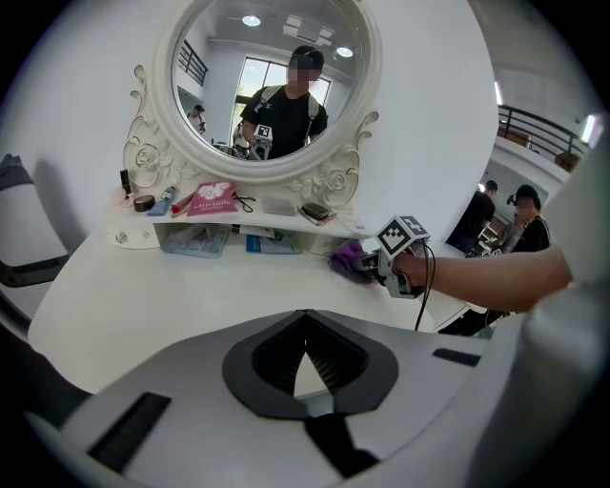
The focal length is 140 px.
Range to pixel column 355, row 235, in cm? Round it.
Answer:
37 cm
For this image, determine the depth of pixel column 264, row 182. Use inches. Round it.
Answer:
13 in
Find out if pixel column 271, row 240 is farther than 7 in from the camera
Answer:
yes
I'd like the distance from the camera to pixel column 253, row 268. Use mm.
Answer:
302 mm
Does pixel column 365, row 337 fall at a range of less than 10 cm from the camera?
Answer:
yes
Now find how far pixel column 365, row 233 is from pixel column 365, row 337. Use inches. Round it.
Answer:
14 in
